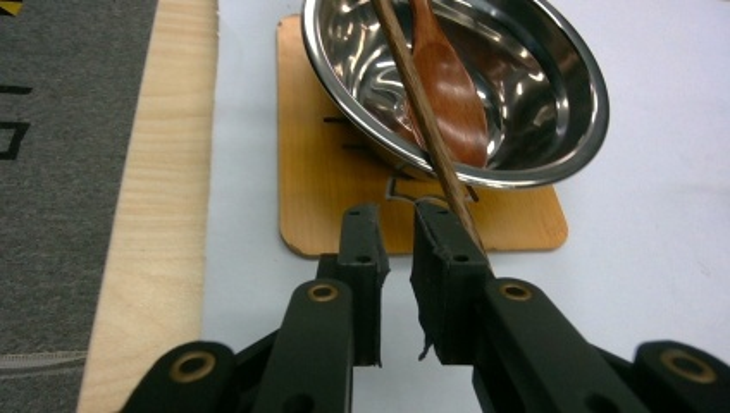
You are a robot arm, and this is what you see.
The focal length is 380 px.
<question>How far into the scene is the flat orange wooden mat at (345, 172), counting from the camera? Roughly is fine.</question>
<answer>17 centimeters</answer>
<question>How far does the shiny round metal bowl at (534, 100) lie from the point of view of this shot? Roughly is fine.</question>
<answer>18 centimeters</answer>
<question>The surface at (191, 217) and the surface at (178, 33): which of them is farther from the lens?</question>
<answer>the surface at (178, 33)</answer>
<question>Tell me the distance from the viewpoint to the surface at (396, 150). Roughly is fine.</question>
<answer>12 centimeters</answer>
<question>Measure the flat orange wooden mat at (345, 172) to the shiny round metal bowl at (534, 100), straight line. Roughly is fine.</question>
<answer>10 centimeters</answer>
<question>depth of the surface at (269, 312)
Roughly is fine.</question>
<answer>14 centimeters</answer>
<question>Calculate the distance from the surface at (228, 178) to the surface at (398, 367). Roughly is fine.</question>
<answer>10 centimeters</answer>
